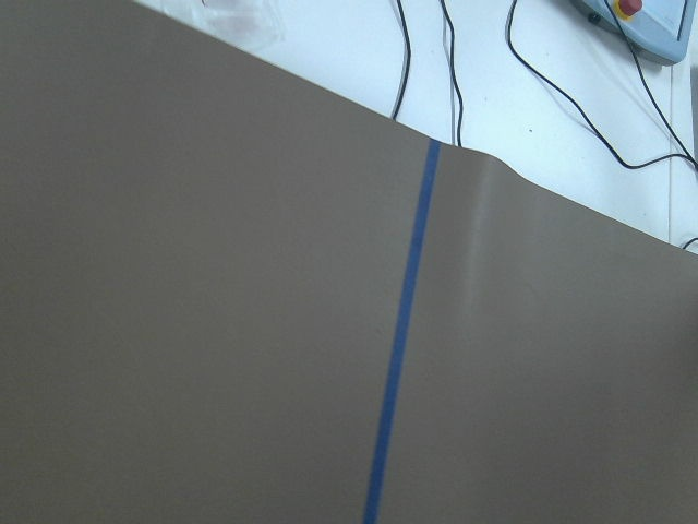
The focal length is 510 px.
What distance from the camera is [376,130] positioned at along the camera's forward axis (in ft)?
1.389

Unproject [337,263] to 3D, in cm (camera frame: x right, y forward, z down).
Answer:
(-0.9, 38.5, 0.0)

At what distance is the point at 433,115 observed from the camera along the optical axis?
0.547 m

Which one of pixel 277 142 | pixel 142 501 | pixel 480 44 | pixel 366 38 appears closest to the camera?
pixel 142 501

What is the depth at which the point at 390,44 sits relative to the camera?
0.532 metres

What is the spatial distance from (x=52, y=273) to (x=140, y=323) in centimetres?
6.2

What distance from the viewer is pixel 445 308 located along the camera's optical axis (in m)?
0.414

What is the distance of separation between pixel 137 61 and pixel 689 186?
713mm

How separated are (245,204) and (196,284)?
69 mm

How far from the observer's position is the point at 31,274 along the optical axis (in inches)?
12.54

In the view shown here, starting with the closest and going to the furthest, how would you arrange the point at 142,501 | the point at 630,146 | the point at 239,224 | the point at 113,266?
the point at 142,501, the point at 113,266, the point at 239,224, the point at 630,146

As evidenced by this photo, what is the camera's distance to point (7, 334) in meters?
0.307

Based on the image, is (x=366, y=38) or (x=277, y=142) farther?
(x=366, y=38)

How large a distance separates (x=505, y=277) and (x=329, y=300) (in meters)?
0.164

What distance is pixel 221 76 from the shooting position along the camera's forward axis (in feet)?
1.274

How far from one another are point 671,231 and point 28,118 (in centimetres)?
72.2

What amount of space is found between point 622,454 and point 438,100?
15.26 inches

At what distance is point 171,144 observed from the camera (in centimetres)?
36.6

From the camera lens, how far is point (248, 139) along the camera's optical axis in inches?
15.18

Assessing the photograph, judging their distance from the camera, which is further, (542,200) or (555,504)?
(542,200)

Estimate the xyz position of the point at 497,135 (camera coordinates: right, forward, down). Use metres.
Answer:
(0.173, 0.589, -0.149)

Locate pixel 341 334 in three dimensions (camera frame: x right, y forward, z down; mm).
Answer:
(-5, 375, 52)

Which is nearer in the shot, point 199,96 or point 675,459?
point 199,96
